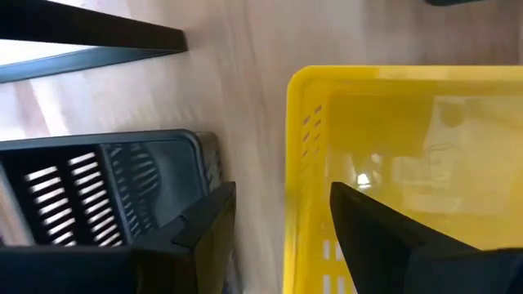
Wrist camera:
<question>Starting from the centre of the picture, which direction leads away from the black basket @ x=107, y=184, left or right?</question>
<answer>right</answer>
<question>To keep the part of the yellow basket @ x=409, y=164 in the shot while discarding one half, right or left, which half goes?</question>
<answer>left</answer>
